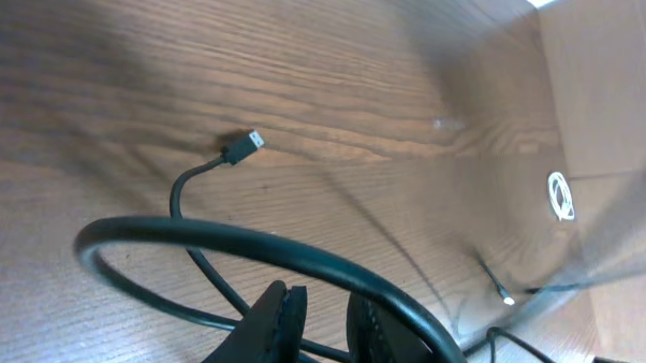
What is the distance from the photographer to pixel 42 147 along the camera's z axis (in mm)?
188

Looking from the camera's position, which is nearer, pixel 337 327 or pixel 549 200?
pixel 337 327

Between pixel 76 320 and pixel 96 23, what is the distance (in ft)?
0.572

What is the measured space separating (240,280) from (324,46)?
0.229m

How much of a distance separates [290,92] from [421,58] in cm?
22.9

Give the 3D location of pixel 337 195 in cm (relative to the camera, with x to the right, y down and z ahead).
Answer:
(1.3, 1.3, 32.1)

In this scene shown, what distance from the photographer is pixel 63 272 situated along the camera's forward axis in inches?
7.30

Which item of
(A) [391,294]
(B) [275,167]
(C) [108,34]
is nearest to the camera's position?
(A) [391,294]

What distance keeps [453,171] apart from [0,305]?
0.446 metres

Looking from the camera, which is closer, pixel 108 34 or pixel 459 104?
pixel 108 34

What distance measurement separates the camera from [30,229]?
0.179 m

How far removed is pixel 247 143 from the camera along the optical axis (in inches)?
10.13

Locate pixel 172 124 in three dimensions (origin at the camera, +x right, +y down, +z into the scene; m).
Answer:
(-0.101, -0.039, 0.234)

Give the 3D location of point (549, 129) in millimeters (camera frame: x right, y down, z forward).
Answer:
(494, -113, 748)

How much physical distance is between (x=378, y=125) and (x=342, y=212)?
0.363ft

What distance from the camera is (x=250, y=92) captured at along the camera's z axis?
27.7 centimetres

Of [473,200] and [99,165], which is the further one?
[473,200]

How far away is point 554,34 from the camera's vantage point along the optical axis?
2.606ft

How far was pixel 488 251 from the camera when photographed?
1.611 ft

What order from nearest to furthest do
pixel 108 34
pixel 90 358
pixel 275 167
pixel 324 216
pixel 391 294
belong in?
pixel 391 294, pixel 90 358, pixel 108 34, pixel 275 167, pixel 324 216

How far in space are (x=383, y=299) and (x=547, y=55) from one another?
3.137ft

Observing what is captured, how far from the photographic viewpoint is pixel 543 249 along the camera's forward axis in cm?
62.4

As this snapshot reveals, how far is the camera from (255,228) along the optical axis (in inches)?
10.34
